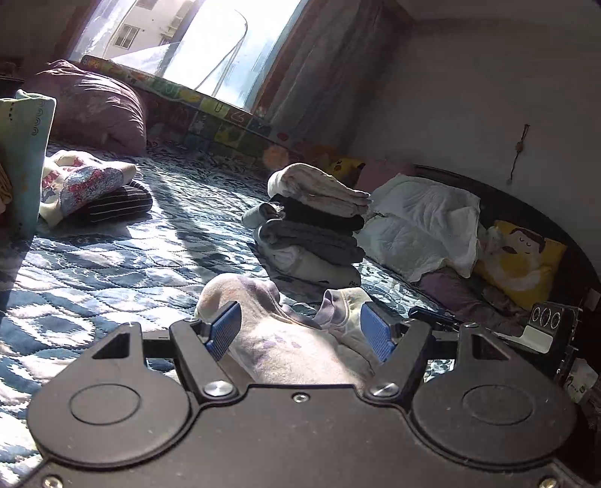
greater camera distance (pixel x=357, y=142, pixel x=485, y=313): pixel x=357, y=142
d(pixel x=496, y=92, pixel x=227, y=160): 182 cm
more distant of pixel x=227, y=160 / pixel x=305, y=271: pixel x=227, y=160
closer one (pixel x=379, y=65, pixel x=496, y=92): pixel x=496, y=92
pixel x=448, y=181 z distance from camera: 139 cm
